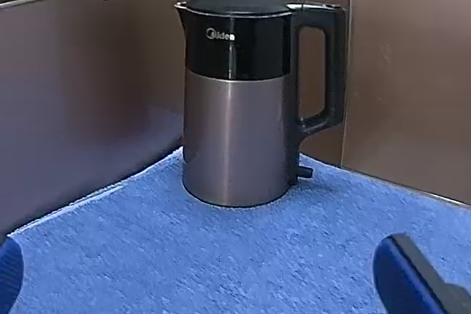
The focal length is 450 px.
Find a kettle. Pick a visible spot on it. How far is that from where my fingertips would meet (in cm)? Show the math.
Where the fingertips would meet: pixel (198, 226), depth ≈ 13.1 cm
Kettle: pixel (243, 126), depth ≈ 51.7 cm
Forward = object depth - fingertip depth = 51.7 - 13.1 = 38.6 cm
Right of the fingertips ≈ 5.2 cm
Down from the fingertips ≈ -1.5 cm
Distance = √(forward² + right² + down²) = √(38.6² + 5.2² + (-1.5)²) = 39.0 cm
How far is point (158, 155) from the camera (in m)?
0.69
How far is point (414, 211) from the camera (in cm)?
50.5
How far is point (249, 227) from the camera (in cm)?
50.3
